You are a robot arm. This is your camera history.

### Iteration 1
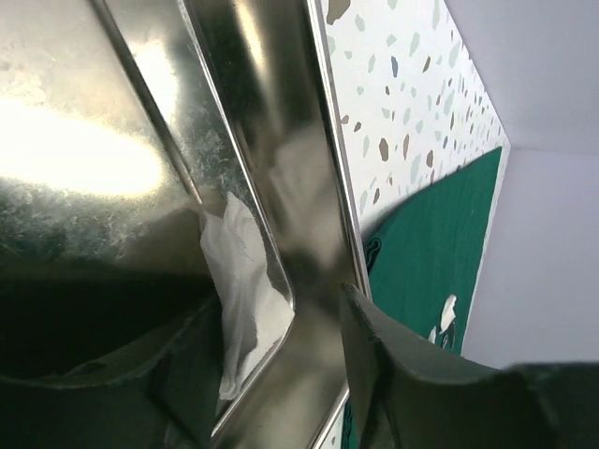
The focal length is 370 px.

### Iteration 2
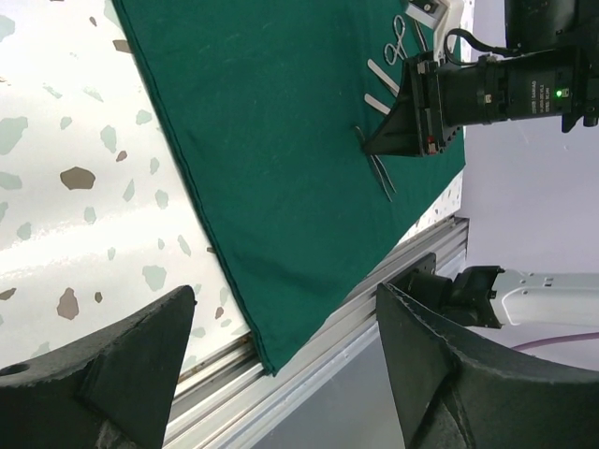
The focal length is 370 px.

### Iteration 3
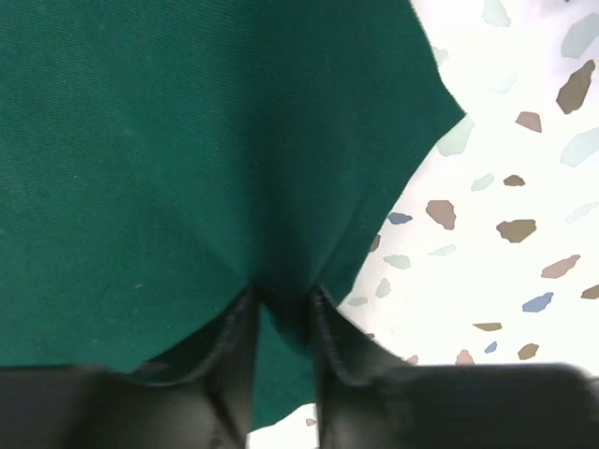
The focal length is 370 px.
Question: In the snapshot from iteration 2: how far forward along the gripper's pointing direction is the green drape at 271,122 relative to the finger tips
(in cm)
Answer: 21 cm

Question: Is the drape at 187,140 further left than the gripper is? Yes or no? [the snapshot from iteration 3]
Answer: yes

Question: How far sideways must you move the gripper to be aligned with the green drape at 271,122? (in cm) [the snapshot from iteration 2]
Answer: 2 cm left

